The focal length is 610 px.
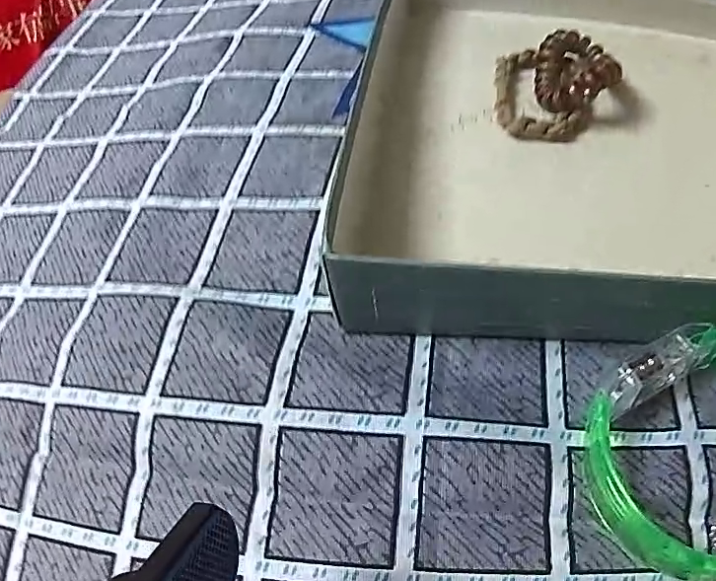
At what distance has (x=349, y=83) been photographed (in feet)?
0.877

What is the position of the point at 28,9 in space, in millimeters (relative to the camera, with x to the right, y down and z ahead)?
(-647, -524, 939)

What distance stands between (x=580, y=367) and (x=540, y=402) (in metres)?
0.017

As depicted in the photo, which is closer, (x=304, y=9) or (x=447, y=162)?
(x=447, y=162)

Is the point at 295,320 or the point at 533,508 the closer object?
the point at 533,508

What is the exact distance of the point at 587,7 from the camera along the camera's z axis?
0.282 meters

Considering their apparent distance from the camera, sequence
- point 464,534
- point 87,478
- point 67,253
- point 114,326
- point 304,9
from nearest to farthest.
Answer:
point 464,534 → point 87,478 → point 114,326 → point 67,253 → point 304,9

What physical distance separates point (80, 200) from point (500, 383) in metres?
0.187

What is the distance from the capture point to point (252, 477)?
0.160 meters

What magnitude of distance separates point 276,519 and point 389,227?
0.102m

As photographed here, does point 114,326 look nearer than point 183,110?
Yes

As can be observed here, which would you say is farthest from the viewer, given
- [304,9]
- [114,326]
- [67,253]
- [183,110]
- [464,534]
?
[304,9]

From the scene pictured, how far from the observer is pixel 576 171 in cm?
21.4

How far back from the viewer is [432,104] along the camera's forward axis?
246 millimetres

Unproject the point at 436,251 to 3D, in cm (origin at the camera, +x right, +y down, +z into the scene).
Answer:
(2.5, -1.3, 19.8)

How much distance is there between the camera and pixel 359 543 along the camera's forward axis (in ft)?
0.479

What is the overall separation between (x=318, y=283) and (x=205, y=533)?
110 millimetres

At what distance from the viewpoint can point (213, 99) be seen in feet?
0.886

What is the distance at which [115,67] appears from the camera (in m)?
0.307

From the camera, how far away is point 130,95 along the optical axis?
28.6 cm

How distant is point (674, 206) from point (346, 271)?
4.96 inches

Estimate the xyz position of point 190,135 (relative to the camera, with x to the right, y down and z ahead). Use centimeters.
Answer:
(-7.5, -6.8, 25.6)

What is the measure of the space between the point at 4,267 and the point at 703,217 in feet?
0.903
